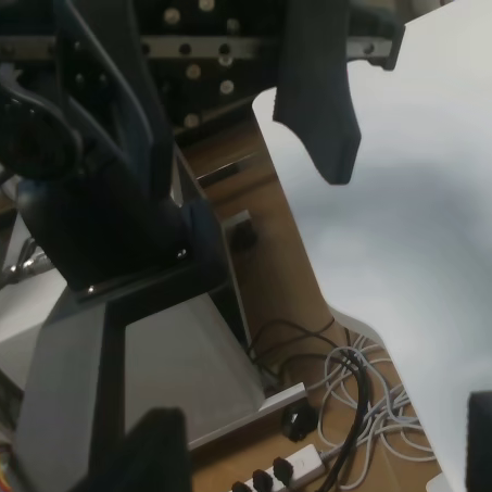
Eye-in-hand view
Prompt: The power strip at x=307, y=464 within 1 cm of the fingers' ends?
[A] No
[B] Yes
Response: [A] No

